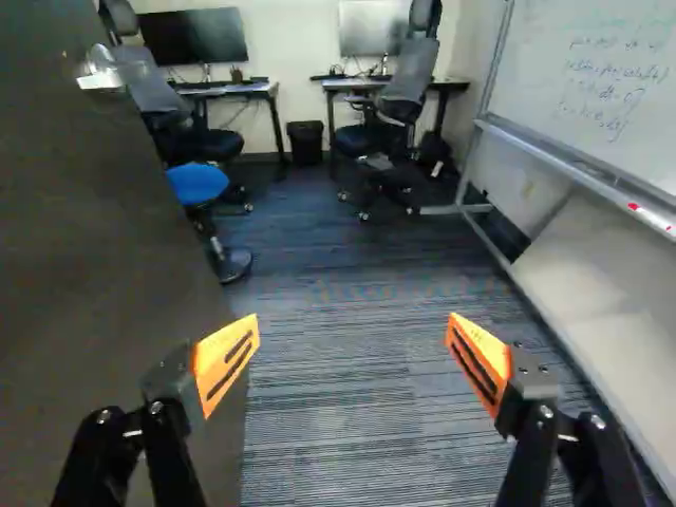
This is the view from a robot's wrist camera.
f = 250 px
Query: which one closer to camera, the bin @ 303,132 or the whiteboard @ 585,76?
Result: the whiteboard
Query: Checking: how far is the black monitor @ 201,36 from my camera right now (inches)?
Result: 79.7in
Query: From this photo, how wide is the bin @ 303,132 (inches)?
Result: 12.2in
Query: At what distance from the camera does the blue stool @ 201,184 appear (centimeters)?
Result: 109.6cm
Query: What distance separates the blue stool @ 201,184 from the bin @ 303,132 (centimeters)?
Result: 166.7cm
